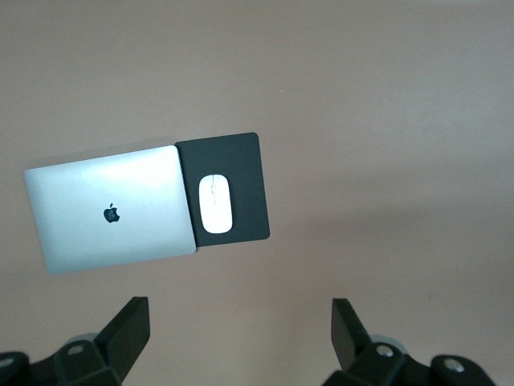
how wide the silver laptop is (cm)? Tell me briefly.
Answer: 20.7 centimetres, roughly.
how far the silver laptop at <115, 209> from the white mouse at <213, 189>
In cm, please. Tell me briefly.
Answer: Estimated: 19.5 centimetres.
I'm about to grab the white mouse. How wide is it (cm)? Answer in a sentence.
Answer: It measures about 5.6 centimetres.
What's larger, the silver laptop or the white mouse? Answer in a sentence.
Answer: The silver laptop is bigger in reality.
